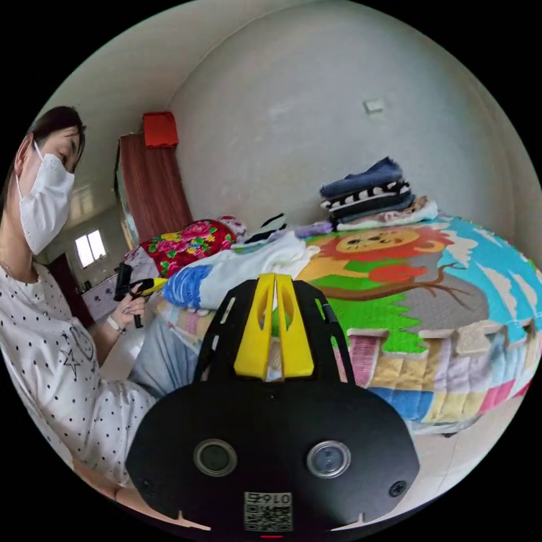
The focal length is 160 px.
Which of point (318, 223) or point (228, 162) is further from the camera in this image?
point (228, 162)

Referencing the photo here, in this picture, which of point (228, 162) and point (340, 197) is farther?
point (228, 162)

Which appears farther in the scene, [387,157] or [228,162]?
[228,162]

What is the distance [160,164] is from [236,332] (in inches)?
108.64

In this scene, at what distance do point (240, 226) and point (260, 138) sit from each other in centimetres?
94.2

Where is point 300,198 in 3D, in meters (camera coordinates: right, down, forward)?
(0.240, -0.694, 1.302)

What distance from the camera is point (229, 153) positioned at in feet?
4.59

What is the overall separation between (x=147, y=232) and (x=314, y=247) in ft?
6.90

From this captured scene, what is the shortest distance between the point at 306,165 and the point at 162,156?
2.14m

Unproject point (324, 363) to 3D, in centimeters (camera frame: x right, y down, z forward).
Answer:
(2.2, 3.7, 6.0)

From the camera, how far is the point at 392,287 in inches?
9.22

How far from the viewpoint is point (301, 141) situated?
1030 millimetres

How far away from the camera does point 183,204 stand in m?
1.98

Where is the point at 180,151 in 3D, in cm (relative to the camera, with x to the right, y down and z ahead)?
(-140.3, -189.8, 171.1)

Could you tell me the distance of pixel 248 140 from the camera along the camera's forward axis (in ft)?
4.05

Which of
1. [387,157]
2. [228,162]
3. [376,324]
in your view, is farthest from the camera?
[228,162]

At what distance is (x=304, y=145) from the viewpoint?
1042 mm

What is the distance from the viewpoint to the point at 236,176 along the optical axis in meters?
1.50

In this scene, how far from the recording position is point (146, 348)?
53.1cm

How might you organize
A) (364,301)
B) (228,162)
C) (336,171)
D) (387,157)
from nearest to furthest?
(364,301) → (387,157) → (336,171) → (228,162)

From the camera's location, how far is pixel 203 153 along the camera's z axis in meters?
1.55

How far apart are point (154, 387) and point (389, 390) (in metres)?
0.71

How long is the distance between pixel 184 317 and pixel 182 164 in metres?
2.47
